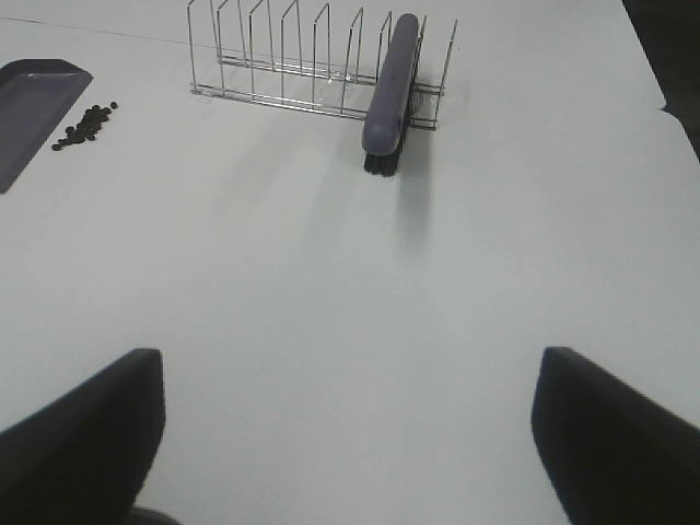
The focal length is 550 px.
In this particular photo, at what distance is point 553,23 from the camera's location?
2.808 ft

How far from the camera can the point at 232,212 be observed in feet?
1.70

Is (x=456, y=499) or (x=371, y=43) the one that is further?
(x=371, y=43)

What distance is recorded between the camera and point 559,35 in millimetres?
827

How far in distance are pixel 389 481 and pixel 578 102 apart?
0.55 m

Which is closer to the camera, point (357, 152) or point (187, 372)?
point (187, 372)

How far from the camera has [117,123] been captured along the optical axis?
0.60m

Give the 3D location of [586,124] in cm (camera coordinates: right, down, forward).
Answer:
(28.6, -14.5, 66.7)

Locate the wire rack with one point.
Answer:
(286, 68)

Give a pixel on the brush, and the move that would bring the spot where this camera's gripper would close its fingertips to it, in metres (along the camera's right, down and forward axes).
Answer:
[391, 92], offset (0.036, -0.166, 0.366)

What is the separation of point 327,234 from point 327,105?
0.22 meters

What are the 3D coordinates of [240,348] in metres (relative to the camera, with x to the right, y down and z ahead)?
(-0.083, 0.079, 0.414)

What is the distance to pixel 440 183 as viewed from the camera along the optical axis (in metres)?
0.57

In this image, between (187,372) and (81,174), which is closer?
(187,372)

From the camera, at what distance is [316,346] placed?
16.55 inches

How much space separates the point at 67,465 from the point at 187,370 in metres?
0.33

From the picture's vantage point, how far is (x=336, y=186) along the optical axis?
556 millimetres

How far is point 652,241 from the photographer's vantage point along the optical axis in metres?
0.53

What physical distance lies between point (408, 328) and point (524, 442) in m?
0.12
